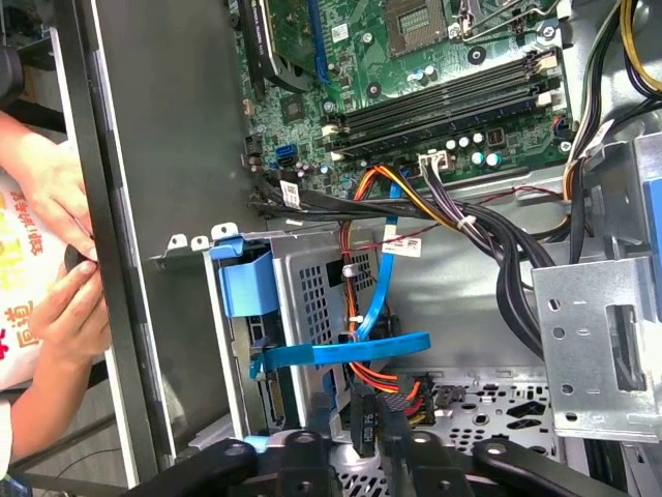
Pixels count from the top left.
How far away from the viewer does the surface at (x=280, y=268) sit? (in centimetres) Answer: Roughly 20.8 cm
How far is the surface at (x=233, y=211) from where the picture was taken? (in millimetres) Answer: Roughly 329 mm
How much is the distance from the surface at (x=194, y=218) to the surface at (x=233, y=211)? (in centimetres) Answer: Roughly 4.7 cm
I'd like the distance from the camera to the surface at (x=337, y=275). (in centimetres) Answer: Roughly 26.6 cm
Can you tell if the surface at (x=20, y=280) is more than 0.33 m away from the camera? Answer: Yes
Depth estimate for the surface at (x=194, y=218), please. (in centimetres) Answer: Roughly 28.6 cm
